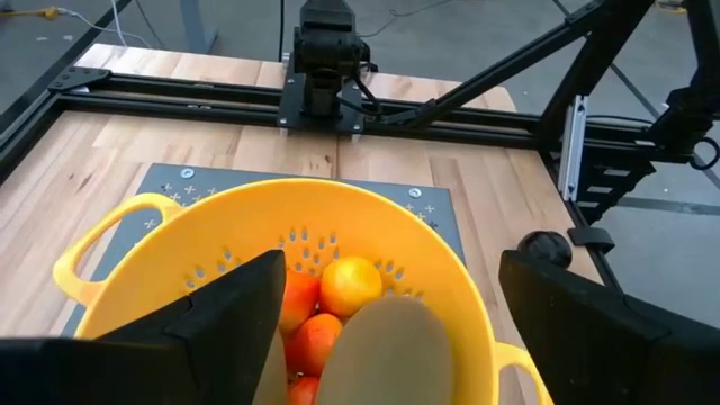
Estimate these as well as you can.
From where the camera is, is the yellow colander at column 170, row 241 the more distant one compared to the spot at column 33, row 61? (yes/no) No
